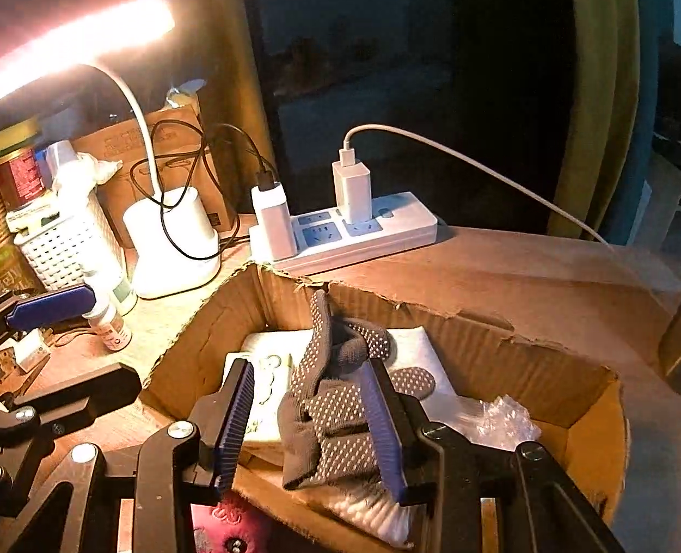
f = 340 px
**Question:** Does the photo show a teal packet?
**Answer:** no

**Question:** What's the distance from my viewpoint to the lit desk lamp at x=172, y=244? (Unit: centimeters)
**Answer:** approx. 29.8 cm

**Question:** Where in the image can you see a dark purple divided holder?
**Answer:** The camera can't see the dark purple divided holder from here.

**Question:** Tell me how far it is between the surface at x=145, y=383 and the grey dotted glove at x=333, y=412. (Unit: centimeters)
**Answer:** approx. 11.1 cm

